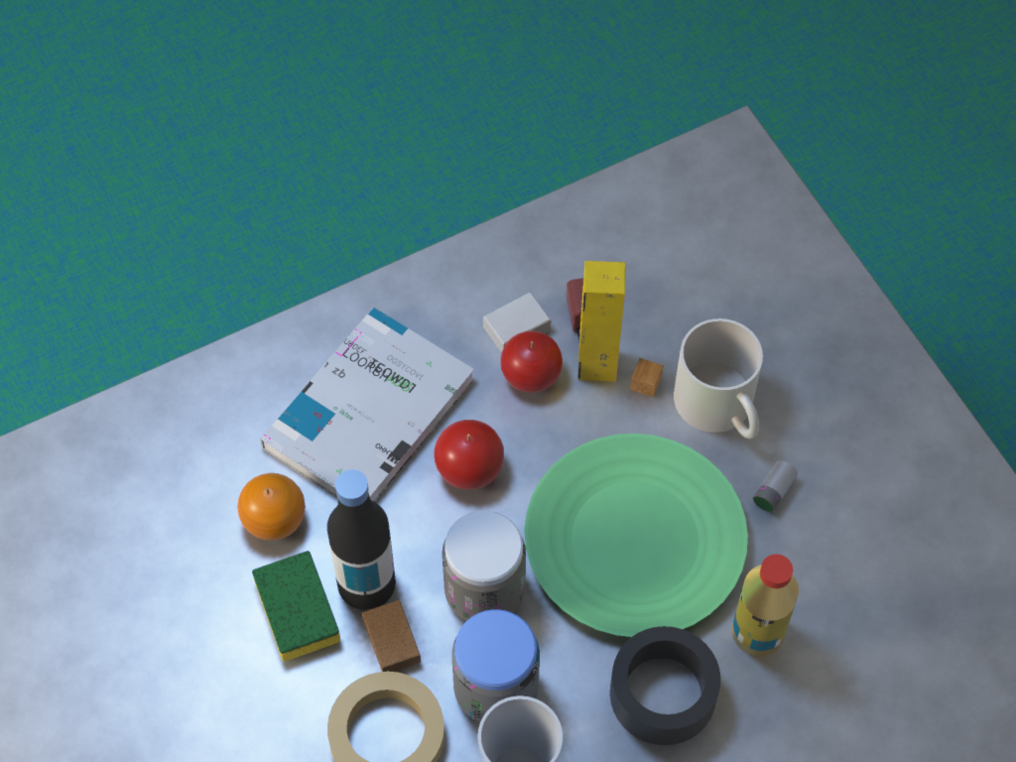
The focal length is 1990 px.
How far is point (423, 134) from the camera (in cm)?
325.5
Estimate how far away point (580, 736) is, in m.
1.96
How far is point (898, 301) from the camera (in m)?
3.10
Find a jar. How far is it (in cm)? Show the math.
Location: (483, 565)
Endpoints: (484, 510), (484, 610)
Span in the image = 610 - 510 = 100 px
Physical span: about 10.0 cm
Distance from the camera = focal length * physical span / span in the image = 1990 * 10.0 / 100 = 199.0 cm
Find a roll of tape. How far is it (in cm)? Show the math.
Location: (678, 651)
Endpoints: (650, 743), (678, 628)
Span in the image = sqrt((678 - 650)^2 + (743 - 628)^2) = 118 px
Physical span: about 11.5 cm
Distance from the camera = focal length * physical span / span in the image = 1990 * 11.5 / 118 = 193.9 cm
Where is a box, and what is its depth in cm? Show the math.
Location: (601, 319)
Endpoints: (580, 319), (621, 322)
Span in the image = sqrt((621 - 580)^2 + (322 - 319)^2) = 41 px
Physical span: about 4.2 cm
Distance from the camera = focal length * physical span / span in the image = 1990 * 4.2 / 41 = 203.9 cm
